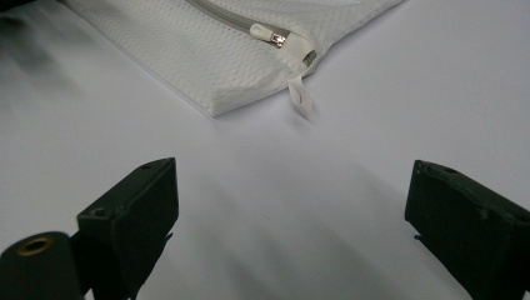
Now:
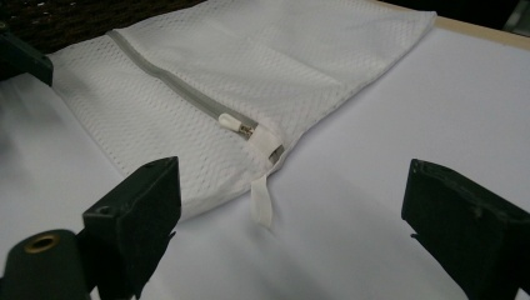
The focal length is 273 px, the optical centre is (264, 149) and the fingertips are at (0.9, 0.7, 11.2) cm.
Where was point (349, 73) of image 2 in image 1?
out of view
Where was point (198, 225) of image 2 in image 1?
[239, 116]
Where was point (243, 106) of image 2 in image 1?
[273, 18]
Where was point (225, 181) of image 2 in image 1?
[264, 77]
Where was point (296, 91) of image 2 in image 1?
[323, 9]
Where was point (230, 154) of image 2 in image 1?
[264, 58]
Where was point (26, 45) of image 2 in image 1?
out of view
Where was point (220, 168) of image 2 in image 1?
[256, 68]
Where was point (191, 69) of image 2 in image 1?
out of view
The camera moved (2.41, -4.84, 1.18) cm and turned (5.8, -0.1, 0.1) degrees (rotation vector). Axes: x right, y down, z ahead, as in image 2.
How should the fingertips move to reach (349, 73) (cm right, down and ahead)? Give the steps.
Match in image 1: out of view, so can't triangulate
Depth by eye ≈ 26.3 cm
Right of the camera = (x - centre x) × depth / focal length = (349 - 264) × 26.3 / 273 = 8.2 cm
Down from the camera = (y - centre y) × depth / focal length = (73 - 149) × 26.3 / 273 = -7.3 cm
Offset = (right, down, depth) - fingertips = (8.2, -7.3, 26.3) - (0.9, 0.7, 11.2) = (7.3, -8.0, 15.1) cm
Between the fingers? no
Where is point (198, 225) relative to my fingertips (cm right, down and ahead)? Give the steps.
Match in image 1: (239, 116)
Lens distortion: small
Corrected for the turn = (239, 116) rotated by (-5.8, 0.1, -0.1) degrees = (240, 144)
Parallax in y = 144 - 225 = -81 px
Pixels from centre = 144 - 149 = -5 px
Depth = (focal length × move down - pixels from centre × move ahead) / parallax = (273 × (-4.84) - (-5) × 1.18) / (-81) = (-1321.32 - (-5.9)) / (-81) = -1315.42 / (-81) = 16.2 cm
Right of the camera = (x - centre x) × depth / focal length = (198 - 264) × 16.2 / 273 = -3.9 cm
Down from the camera = (y - centre y) × depth / focal length = (225 - 149) × 16.2 / 273 = 4.5 cm
Offset = (right, down, depth) - fingertips = (-3.9, 4.5, 16.2) - (0.9, 0.7, 11.2) = (-4.8, 3.8, 5.0) cm
Between the fingers? no
